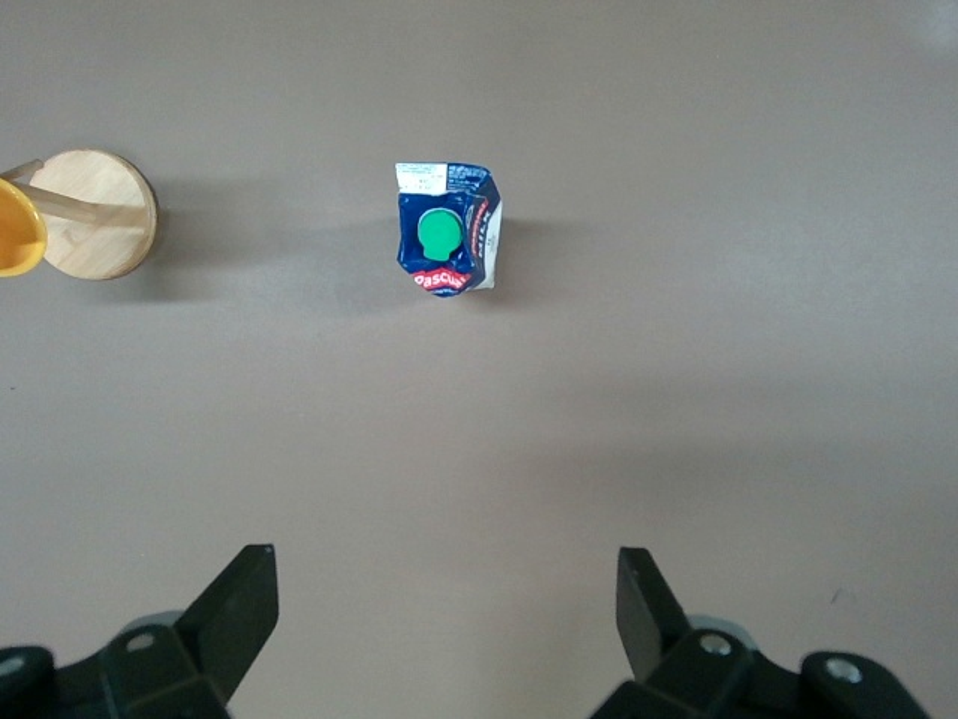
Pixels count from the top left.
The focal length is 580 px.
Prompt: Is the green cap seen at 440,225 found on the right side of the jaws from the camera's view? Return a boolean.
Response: False

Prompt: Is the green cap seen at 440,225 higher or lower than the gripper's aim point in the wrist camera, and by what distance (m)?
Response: up by 0.14

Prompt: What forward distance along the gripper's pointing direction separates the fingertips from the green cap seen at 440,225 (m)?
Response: 0.26

